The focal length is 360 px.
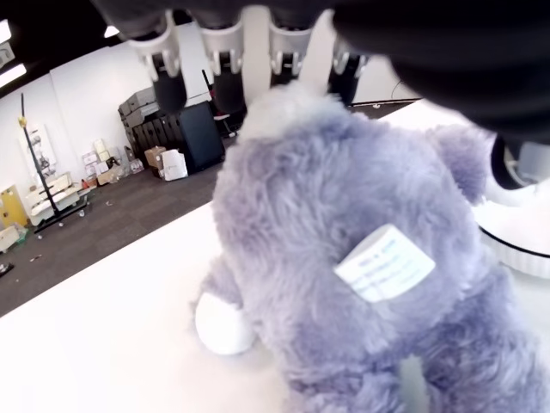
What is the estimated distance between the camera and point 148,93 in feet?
16.702

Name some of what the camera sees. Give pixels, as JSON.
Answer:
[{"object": "doll", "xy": [344, 216]}, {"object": "white label", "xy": [384, 262]}]

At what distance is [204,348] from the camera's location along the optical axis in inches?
10.02
